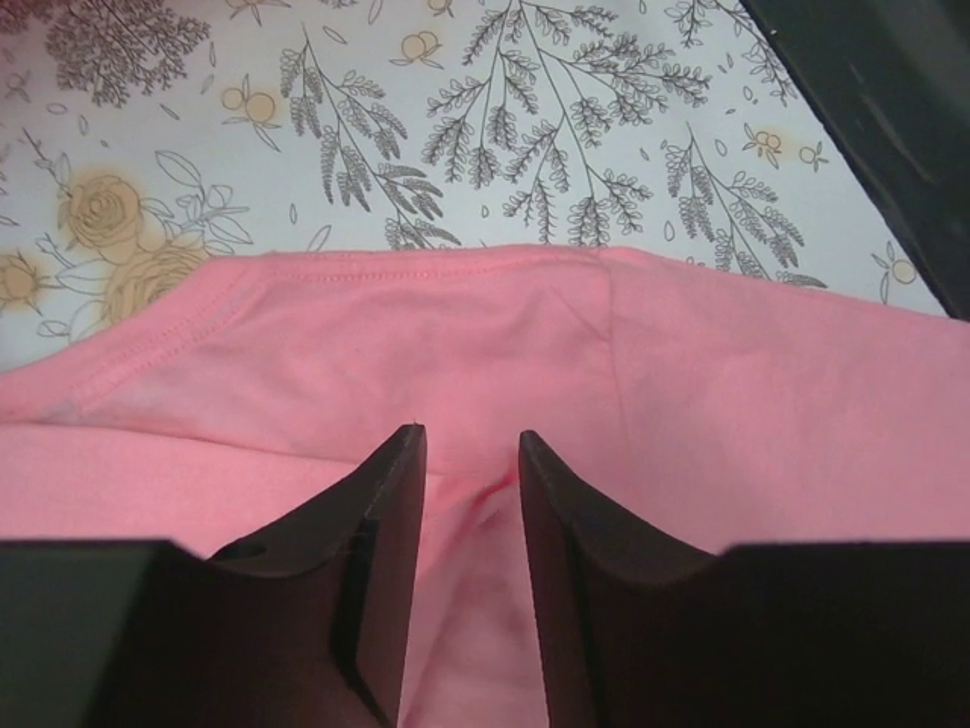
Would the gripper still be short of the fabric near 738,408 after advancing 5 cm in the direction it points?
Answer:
no
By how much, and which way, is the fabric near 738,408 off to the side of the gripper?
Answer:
right by 8.9 cm
